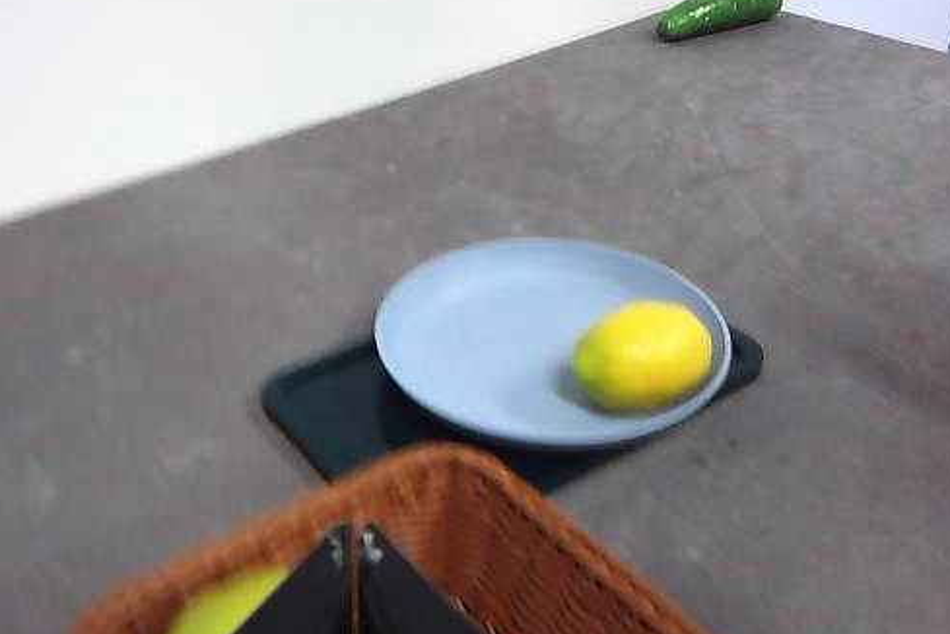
How wide should I open the fingers to get around the lemon located at 645,356? Tell me briefly.
7.3 centimeters
I'd like the distance from the camera to the green cucumber located at 719,10. Answer in a sentence.
The depth is 96.6 centimeters.
Order the lemon located at 645,356 and the basket located at 576,592 by distance to the camera: which is closest? Tell me briefly.
the basket
Range to the plate located at 488,327? Answer in a sentence.
I'd say 56.5 centimeters.
